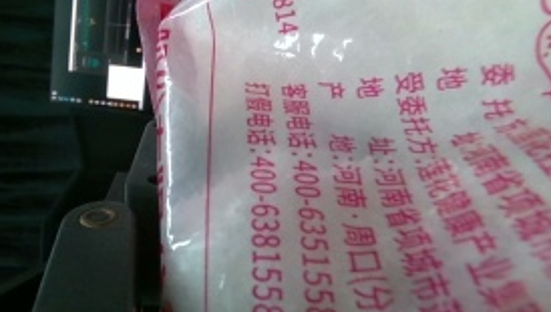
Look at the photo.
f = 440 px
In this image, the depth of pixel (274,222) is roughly 0.083m.
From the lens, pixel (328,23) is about 0.117m away.
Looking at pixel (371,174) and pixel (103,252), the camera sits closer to pixel (103,252).
